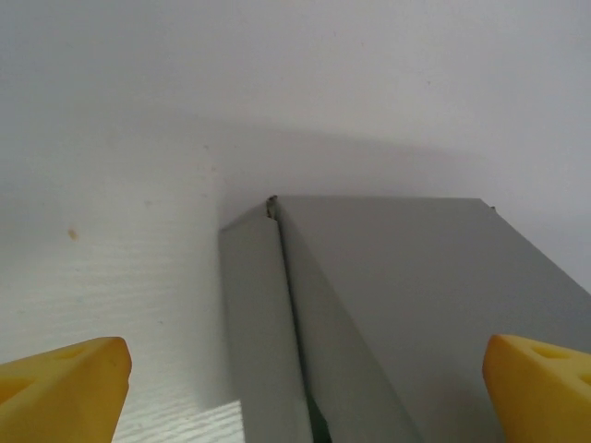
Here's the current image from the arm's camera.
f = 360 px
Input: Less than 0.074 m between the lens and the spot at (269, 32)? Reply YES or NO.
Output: NO
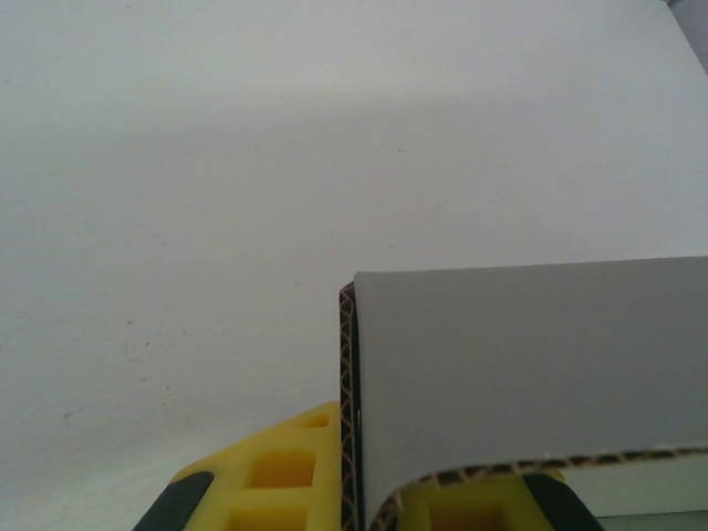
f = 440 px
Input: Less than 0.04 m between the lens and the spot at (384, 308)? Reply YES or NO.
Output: NO
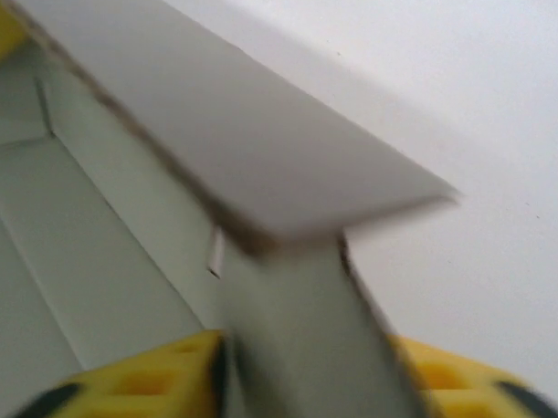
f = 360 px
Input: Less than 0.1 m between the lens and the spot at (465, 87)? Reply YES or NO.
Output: NO
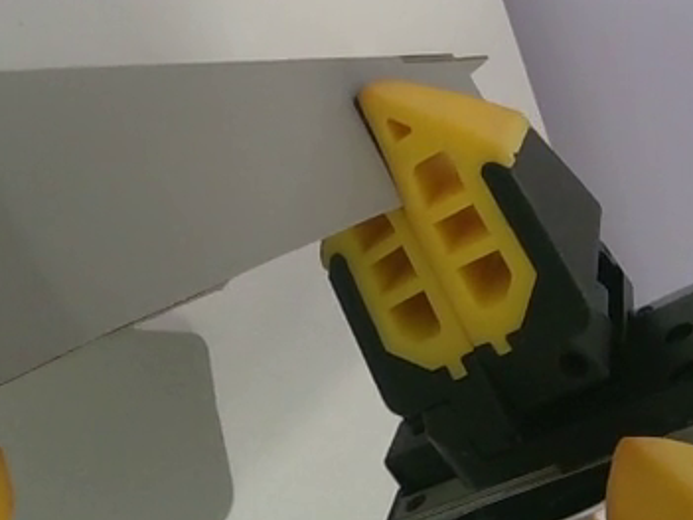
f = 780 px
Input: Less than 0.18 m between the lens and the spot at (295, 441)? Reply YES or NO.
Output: NO
